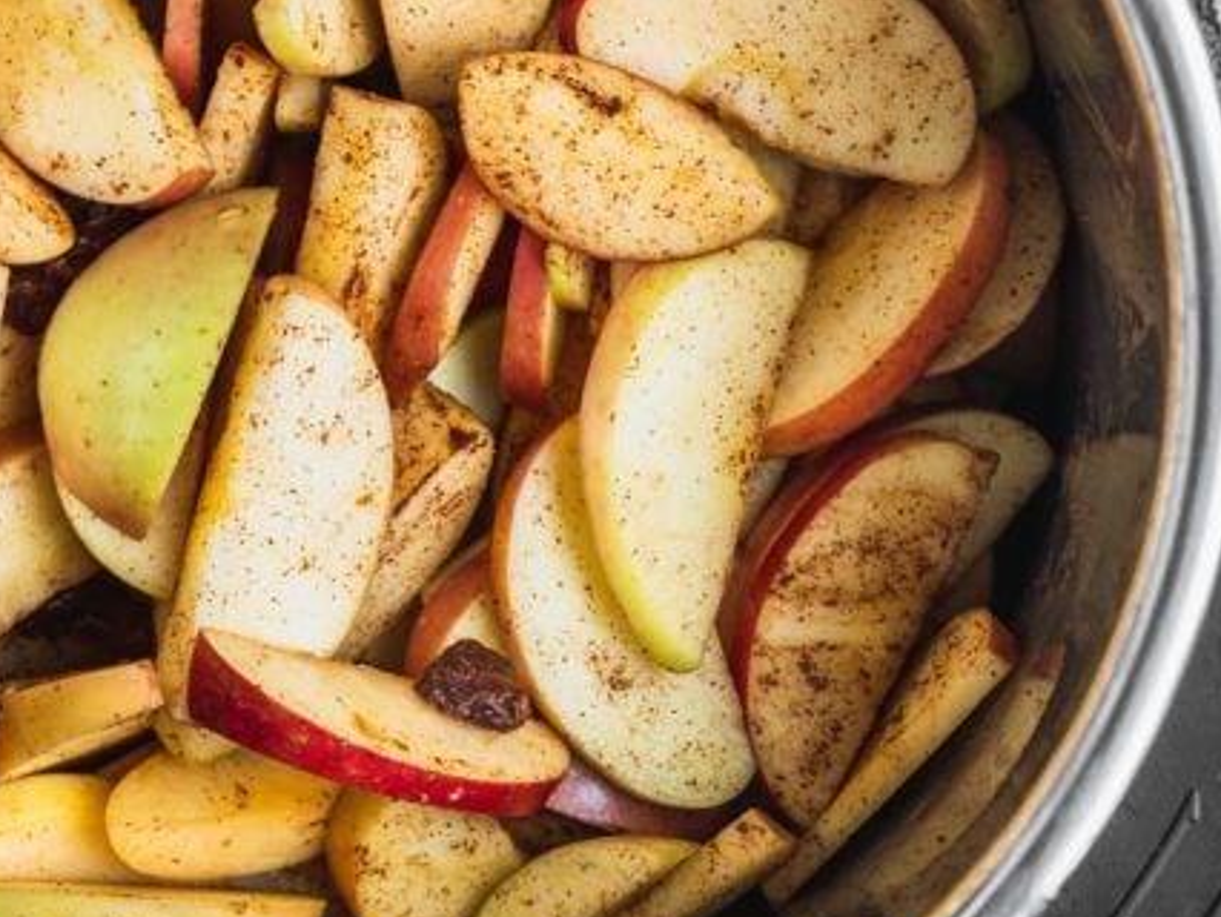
distance camera the pot rim -> 51.3 cm
The pile of apple slices closer than 80 cm to the lens? True or false? -> true
What depth does the camera see the apple slice seen at (x=288, y=485) at? -> 55.9 cm
Work out how far the pot rim seen at (x=1064, y=775) is from the apple slice seen at (x=288, y=485). -> 11.5 cm
Find out if the spot at (x=445, y=889) is farther than 100 cm from the camera
True or false? -> false
dist the pile of apple slices seen at (x=328, y=290) to the spot at (x=637, y=310)? -> 4.3 cm
